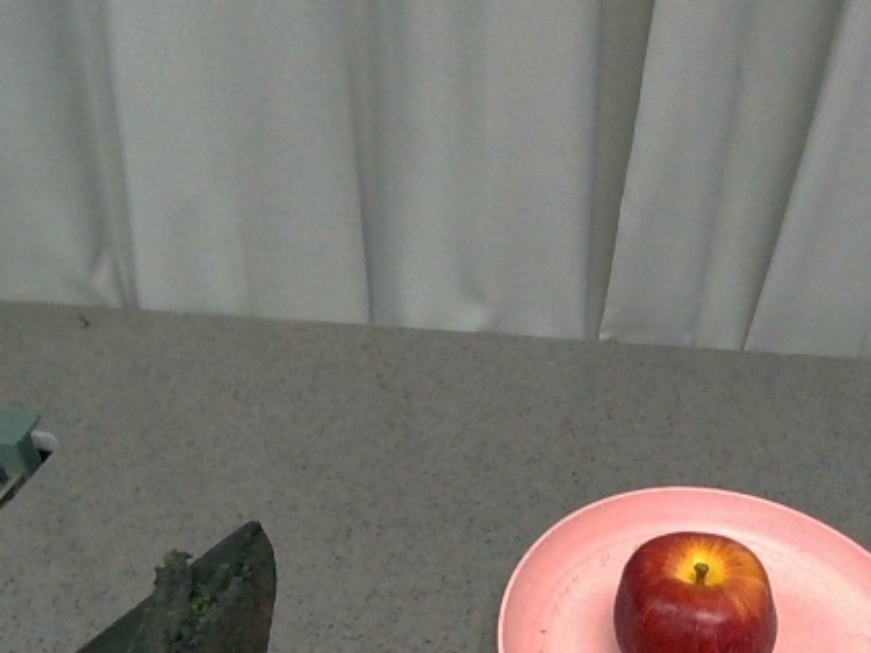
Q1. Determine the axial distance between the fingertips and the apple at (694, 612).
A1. Something like 18.8 centimeters.

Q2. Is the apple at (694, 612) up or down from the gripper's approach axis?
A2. It's down.

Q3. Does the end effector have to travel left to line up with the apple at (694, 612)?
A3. no

